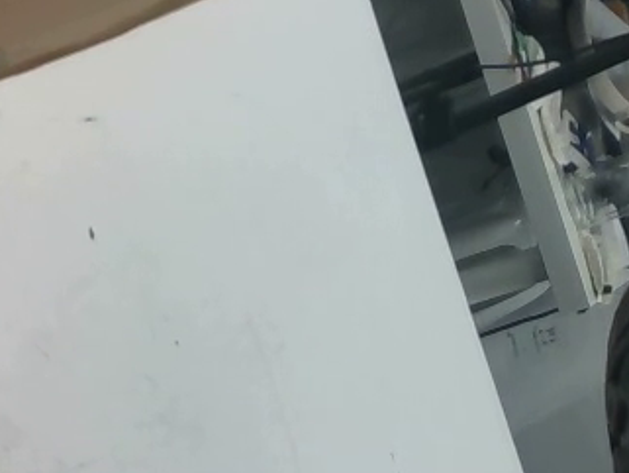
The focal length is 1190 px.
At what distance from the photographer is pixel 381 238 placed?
665 mm

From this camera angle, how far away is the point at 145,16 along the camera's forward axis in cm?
34.3

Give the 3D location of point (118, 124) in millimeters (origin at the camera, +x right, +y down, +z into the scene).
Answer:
(-72, -41, 449)

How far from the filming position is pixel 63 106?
420 millimetres

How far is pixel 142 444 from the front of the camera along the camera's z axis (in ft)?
1.28

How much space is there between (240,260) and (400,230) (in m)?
0.22

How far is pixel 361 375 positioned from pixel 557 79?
52.4 centimetres

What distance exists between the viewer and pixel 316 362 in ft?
1.76

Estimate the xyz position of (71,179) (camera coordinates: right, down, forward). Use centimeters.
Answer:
(-8.2, -1.9, 40.8)

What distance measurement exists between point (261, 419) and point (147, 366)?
7.5 cm

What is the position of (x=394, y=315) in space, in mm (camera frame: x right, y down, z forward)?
(44, 43, 645)

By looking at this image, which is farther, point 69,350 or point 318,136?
point 318,136

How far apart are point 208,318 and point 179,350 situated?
1.18 inches

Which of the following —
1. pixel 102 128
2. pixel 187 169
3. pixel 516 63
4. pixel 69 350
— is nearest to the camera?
pixel 69 350

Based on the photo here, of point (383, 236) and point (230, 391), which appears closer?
point (230, 391)

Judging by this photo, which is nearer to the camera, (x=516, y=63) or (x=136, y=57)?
(x=136, y=57)

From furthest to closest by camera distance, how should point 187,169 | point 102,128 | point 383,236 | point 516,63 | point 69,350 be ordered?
point 516,63 > point 383,236 > point 187,169 > point 102,128 > point 69,350

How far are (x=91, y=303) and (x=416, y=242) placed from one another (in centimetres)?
35.5

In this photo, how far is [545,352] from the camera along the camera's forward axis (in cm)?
248.9

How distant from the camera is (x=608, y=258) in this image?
4.175 feet

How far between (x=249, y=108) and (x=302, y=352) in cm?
11.7

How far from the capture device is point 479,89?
1.27 metres

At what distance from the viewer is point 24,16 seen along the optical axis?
1.026ft
